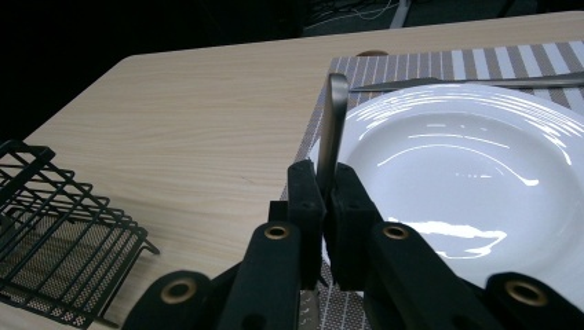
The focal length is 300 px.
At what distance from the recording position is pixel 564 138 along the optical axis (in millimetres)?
212

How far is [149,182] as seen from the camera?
34.5 cm

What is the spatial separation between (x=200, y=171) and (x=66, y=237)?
155mm

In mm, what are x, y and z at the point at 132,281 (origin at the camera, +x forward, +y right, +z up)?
(259, -138, -102)

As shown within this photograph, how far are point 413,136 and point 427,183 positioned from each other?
48mm

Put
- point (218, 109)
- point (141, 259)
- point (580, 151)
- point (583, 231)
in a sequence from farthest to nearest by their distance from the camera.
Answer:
point (218, 109)
point (141, 259)
point (580, 151)
point (583, 231)

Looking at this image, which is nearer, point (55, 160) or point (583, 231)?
point (583, 231)

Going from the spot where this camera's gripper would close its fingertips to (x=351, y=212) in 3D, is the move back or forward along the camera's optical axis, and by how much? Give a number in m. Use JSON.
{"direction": "back", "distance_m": 0.037}

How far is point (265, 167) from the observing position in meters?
0.314

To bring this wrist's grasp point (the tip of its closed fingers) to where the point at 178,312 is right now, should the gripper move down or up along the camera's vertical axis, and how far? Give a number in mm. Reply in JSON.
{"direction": "down", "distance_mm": 19}

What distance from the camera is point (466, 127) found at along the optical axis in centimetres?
25.6

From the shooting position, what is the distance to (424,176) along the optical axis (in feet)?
0.820

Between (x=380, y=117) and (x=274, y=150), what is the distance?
11.7 cm

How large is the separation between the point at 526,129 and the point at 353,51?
0.260 meters

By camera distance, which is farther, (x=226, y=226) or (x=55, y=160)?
(x=55, y=160)

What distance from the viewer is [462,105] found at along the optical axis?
0.259 meters

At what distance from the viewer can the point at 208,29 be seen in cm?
171.3

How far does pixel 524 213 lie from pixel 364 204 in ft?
0.634

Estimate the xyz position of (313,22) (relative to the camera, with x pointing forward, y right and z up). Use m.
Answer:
(1.999, 0.146, 0.953)

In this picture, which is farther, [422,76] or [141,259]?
[422,76]

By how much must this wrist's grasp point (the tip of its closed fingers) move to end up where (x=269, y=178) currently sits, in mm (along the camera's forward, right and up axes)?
(190, -31, -7)

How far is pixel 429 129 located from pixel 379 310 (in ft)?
0.761

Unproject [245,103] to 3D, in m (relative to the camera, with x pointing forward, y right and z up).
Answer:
(0.407, -0.062, 0.083)

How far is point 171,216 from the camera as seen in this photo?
0.984 feet

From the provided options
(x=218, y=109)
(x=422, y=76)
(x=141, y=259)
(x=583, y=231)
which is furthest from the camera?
(x=218, y=109)

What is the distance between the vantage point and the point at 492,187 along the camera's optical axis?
22.7 cm

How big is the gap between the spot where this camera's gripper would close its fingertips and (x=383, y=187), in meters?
0.156
